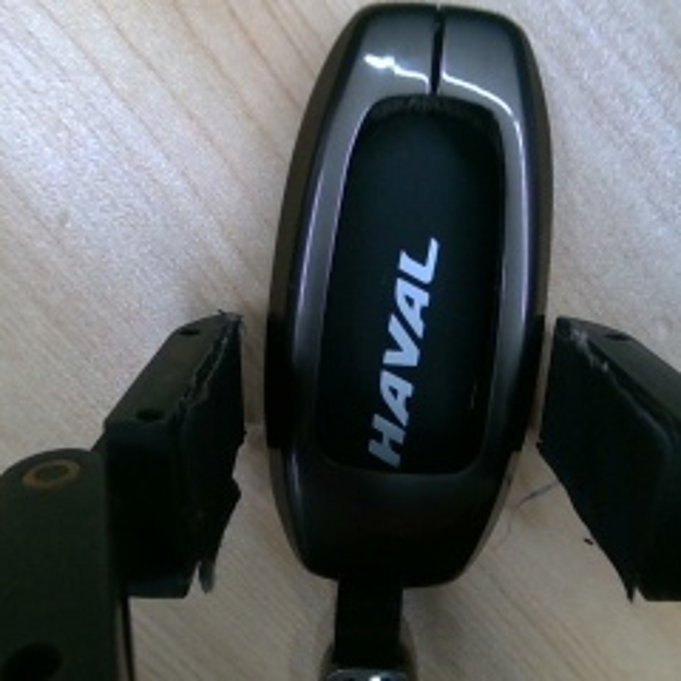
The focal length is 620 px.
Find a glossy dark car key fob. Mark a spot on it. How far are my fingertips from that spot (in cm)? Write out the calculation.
Where the fingertips would meet: at (394, 376), depth ~ 11.2 cm
Glossy dark car key fob: at (410, 251), depth ~ 9.2 cm
Ahead = object depth - fingertip depth = 9.2 - 11.2 = -2.0 cm
Right of the fingertips ~ 0.1 cm
Down from the fingertips ~ -2.0 cm
Straight-line distance = sqrt(ahead**2 + right**2 + down**2) = sqrt((-2.0)**2 + 0.1**2 + (-2.0)**2) = 2.8 cm
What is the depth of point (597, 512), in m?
0.080
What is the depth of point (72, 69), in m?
0.097
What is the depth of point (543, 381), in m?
0.097
